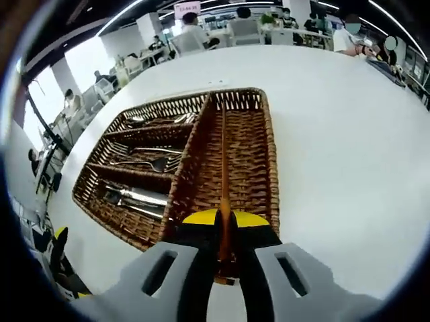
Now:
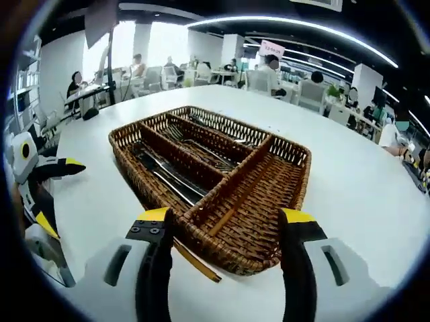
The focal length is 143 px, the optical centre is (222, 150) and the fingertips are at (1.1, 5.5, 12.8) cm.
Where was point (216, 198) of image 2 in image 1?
[179, 202]
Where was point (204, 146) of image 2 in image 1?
[150, 146]
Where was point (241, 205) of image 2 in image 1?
[212, 193]
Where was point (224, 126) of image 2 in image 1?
[161, 111]
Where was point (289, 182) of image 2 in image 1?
[254, 136]
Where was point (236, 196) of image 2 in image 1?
[202, 185]
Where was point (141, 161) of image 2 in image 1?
[108, 201]
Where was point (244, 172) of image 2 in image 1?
[196, 154]
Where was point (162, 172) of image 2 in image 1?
[127, 201]
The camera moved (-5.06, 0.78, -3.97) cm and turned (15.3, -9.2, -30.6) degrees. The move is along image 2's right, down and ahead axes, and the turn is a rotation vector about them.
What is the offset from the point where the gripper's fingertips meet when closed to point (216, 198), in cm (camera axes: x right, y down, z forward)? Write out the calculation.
Match in image 1: (179, 202)
Lens distortion: too large to triangulate
Depth: about 16.3 cm
Right of the camera: about -0.8 cm
Down from the camera: about 5.7 cm
From the fingertips = (right, down, depth) - fingertips = (-0.8, 5.7, 16.3) - (1.1, 5.5, 12.8) = (-1.9, 0.2, 3.5) cm
Between the fingers? no
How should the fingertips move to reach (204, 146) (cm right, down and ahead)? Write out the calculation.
Match in image 1: (150, 146)
Lens distortion: too large to triangulate
Depth: about 30.1 cm
Right of the camera = (x - centre x) * depth / focal length = (204 - 222) * 30.1 / 143 = -3.8 cm
Down from the camera = (y - centre y) * depth / focal length = (146 - 150) * 30.1 / 143 = -0.8 cm
From the fingertips = (right, down, depth) - fingertips = (-3.8, -0.8, 30.1) - (1.1, 5.5, 12.8) = (-4.9, -6.3, 17.3) cm
Between the fingers? no
